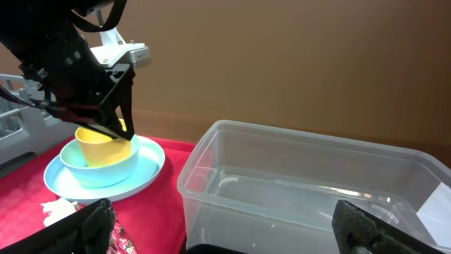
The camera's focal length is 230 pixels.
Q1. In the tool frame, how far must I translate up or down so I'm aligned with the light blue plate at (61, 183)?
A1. 154 mm down

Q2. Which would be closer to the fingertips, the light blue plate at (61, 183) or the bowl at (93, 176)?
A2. bowl

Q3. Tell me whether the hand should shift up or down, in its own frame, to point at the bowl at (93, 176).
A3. down

